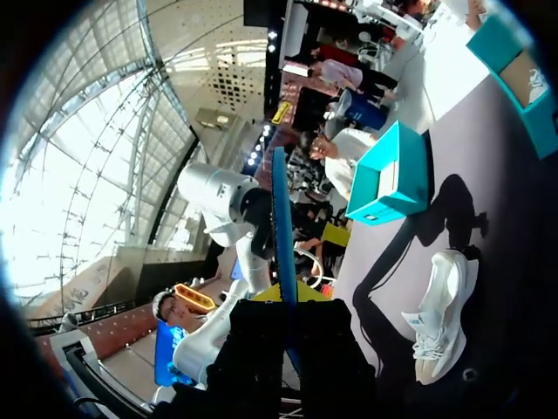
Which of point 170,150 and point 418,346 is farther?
point 170,150

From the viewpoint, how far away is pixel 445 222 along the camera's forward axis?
366 mm

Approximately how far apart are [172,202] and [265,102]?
182.77 inches

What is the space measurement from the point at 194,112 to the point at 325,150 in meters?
6.114

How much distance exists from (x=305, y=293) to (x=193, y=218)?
7.096 metres

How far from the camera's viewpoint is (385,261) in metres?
0.596

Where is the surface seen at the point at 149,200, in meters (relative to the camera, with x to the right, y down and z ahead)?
(-4.130, -0.420, 4.171)

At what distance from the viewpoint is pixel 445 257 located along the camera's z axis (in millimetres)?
241

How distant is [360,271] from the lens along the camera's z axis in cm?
75.2

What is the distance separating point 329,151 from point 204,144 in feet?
20.252

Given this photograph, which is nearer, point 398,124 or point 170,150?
point 398,124

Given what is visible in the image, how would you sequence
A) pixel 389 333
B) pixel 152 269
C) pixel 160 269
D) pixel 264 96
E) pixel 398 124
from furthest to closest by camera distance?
pixel 264 96 > pixel 160 269 > pixel 152 269 > pixel 398 124 > pixel 389 333

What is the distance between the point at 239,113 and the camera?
19.532ft

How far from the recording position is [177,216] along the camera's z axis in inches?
214.95

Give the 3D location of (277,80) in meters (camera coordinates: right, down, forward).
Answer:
(-0.459, -4.487, 4.956)

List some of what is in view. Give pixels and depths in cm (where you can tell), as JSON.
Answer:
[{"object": "shoe", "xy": [440, 315]}, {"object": "insole", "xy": [283, 227], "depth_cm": 9.1}]

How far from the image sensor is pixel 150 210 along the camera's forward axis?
4.266 metres

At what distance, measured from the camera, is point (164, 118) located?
3885mm
